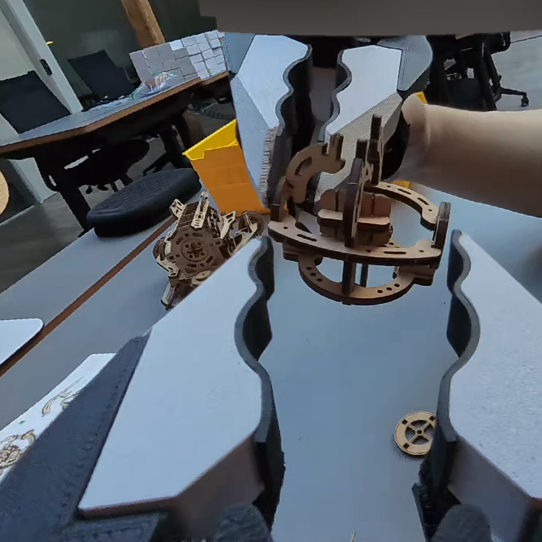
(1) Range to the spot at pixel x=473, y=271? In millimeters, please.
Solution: 103 millimeters
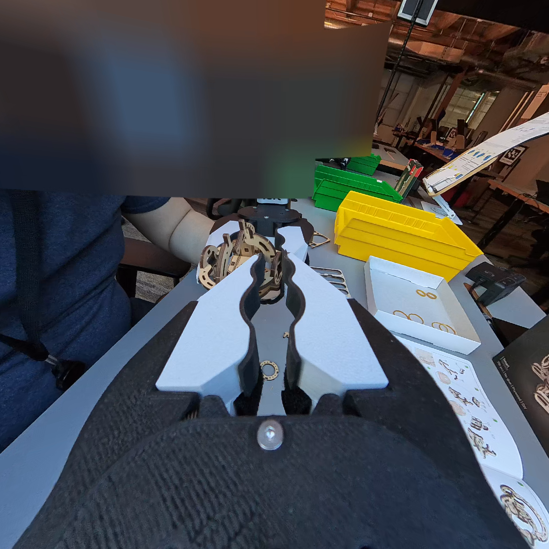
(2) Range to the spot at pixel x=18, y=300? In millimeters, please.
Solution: 216 millimeters
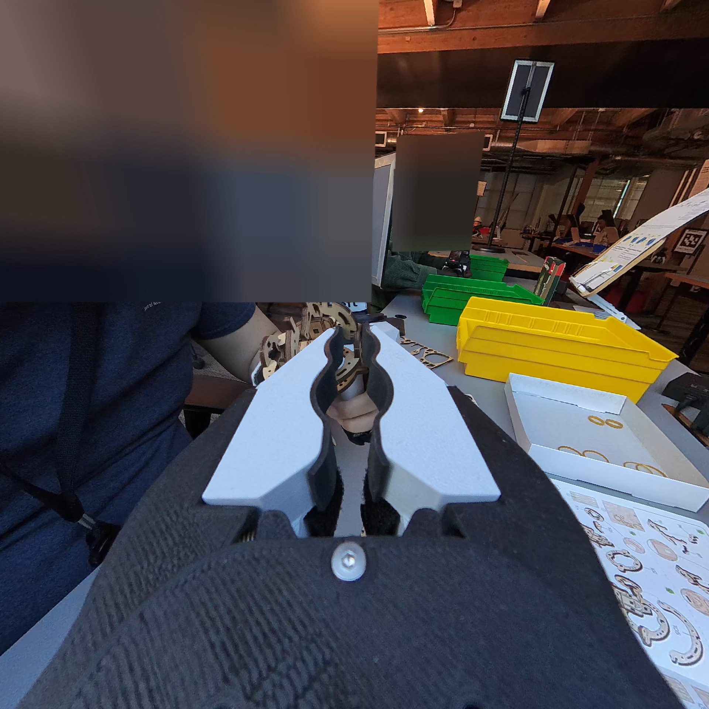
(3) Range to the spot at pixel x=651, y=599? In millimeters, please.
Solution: 226 millimeters
